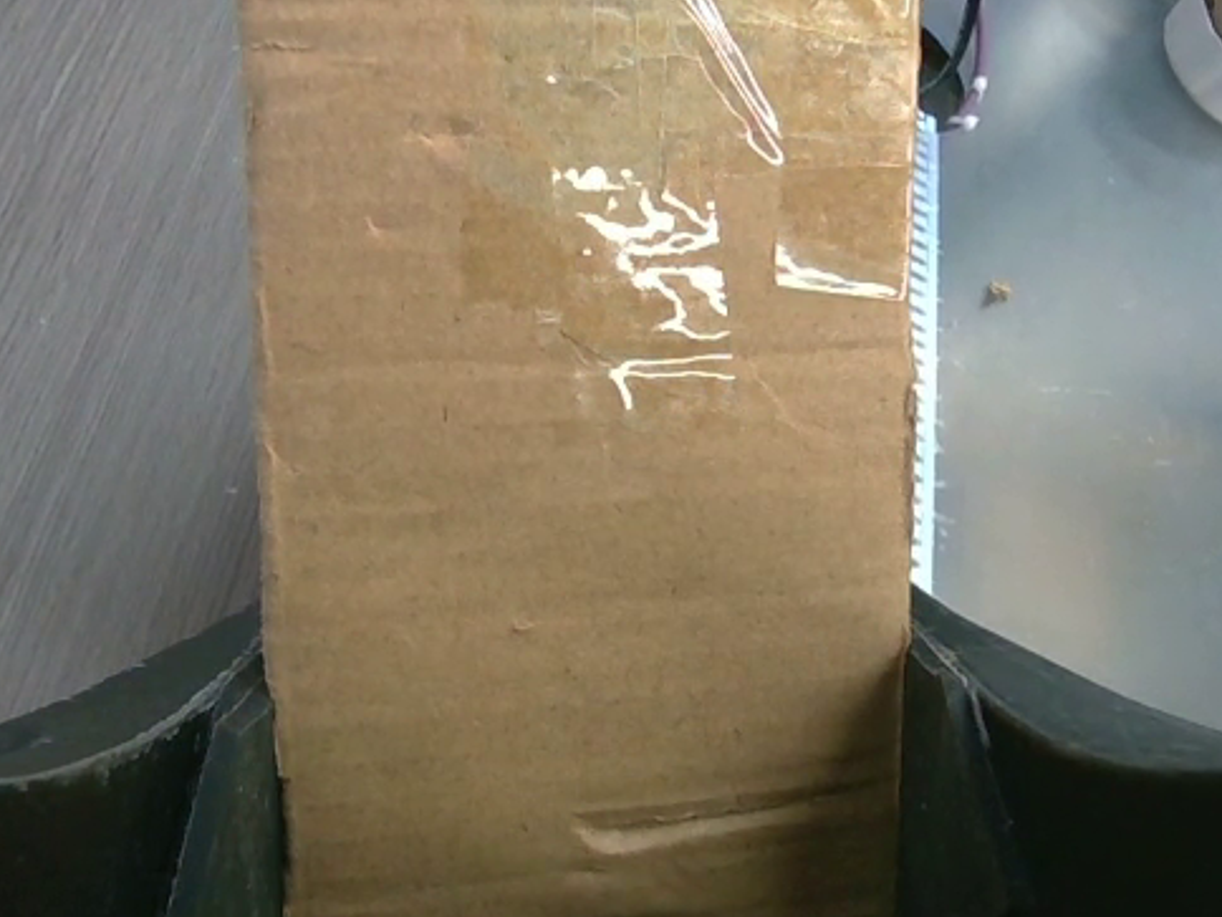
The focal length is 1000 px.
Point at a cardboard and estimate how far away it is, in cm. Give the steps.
Pixel: (584, 79)
Edges: (261, 434), (910, 434)
Apparent size = 910 - 261 = 649 px
Actual size: about 6.0 cm
Depth = focal length * actual size / apparent size = 1000 * 6.0 / 649 = 9.2 cm
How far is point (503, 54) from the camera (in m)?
0.09
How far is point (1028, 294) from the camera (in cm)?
57.1
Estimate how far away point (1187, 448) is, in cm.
58.3
